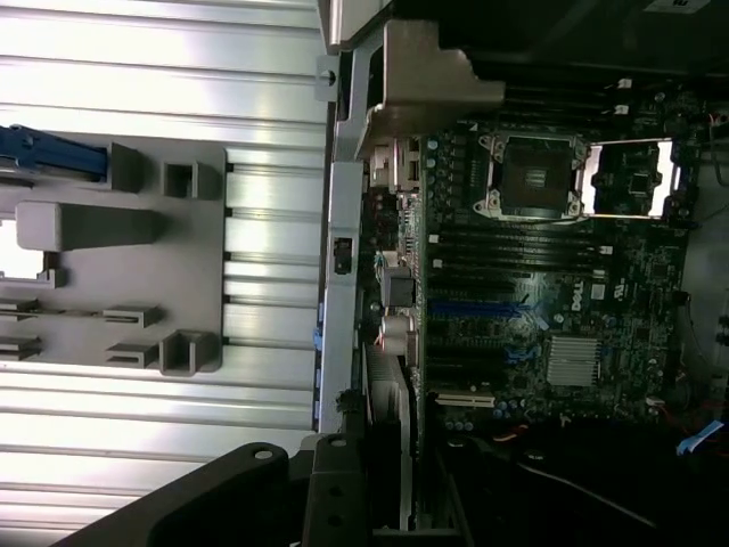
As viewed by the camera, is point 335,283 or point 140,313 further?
point 140,313

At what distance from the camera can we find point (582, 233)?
38.9 cm

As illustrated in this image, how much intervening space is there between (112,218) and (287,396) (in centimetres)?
21.6

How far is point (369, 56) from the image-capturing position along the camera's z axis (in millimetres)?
243

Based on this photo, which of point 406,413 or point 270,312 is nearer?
point 406,413

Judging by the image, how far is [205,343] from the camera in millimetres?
400

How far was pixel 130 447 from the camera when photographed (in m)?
0.432

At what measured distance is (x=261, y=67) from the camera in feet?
1.274

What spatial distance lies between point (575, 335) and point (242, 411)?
0.317m

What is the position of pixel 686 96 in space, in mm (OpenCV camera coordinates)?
(275, -156, 377)

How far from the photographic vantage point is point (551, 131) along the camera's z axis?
37.7 centimetres

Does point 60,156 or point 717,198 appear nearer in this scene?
point 60,156

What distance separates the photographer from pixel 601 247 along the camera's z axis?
1.233 ft

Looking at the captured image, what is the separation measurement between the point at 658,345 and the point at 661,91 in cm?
22.2

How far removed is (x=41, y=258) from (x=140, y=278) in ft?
0.270

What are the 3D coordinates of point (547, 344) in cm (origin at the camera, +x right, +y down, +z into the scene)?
(16.5, 5.9, 40.0)

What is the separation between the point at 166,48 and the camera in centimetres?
38.7

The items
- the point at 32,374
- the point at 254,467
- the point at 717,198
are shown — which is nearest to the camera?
the point at 254,467

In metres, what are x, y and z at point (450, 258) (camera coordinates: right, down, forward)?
(0.076, -0.018, 0.390)

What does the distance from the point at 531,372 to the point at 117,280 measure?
1.262 ft

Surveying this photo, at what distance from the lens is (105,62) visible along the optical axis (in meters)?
0.389

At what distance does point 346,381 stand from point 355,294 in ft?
0.160

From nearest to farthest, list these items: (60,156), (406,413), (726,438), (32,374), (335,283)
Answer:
(406,413)
(335,283)
(60,156)
(726,438)
(32,374)
